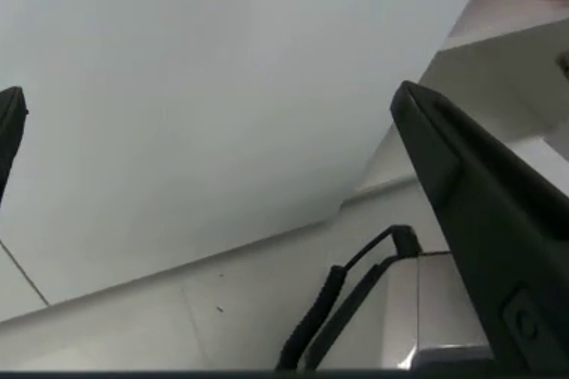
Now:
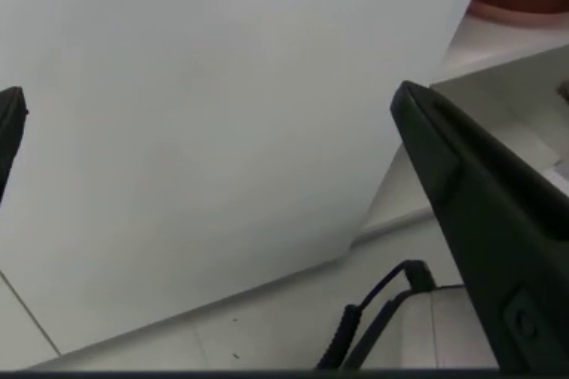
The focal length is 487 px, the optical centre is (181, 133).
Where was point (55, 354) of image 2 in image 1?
[43, 304]
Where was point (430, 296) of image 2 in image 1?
[416, 261]
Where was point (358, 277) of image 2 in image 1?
[344, 238]
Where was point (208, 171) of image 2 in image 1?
[206, 134]
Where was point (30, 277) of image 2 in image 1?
[20, 233]
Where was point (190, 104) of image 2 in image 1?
[192, 65]
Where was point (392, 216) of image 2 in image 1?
[382, 180]
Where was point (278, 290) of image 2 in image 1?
[264, 248]
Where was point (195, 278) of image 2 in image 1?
[185, 237]
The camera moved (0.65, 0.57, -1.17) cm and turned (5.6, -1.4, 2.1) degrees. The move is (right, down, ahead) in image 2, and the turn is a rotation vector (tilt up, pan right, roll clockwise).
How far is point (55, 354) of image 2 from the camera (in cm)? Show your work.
In image 1: (43, 304)
Lens distortion: small
Without the rotation = (43, 304) rotated by (-5.6, 1.4, -2.1) degrees = (58, 363)
Disparity in y = 363 − 354 = 9 px, too small to triangulate
Depth ≈ 53.2 cm
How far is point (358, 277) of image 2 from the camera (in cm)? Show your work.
In image 1: (344, 238)
Lens distortion: small
Without the rotation = (344, 238) rotated by (-5.6, 1.4, -2.1) degrees = (367, 284)
Disparity in x = 367 − 358 = 9 px, too small to triangulate
Depth ≈ 71.7 cm
